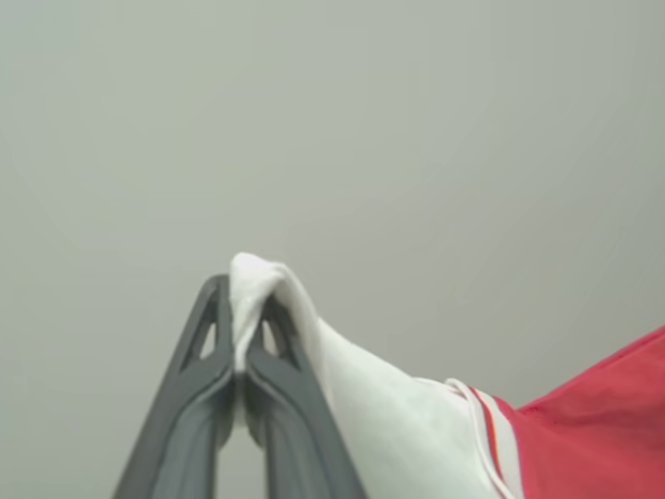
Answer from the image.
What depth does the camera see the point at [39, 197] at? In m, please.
Along the camera's viewing axis, the point at [39, 197] is 0.513 metres out.
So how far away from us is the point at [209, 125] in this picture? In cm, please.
In this image, the depth of the point at [209, 125] is roughly 56.4 centimetres.
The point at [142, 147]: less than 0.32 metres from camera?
No.
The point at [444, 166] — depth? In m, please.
In camera coordinates, the point at [444, 166] has a depth of 0.665 metres.
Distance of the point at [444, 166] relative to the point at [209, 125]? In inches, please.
The vector from the point at [209, 125] to the point at [444, 166] has a length of 11.3 inches.
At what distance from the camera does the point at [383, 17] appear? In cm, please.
From the lens, the point at [383, 17] is about 61.7 centimetres away.
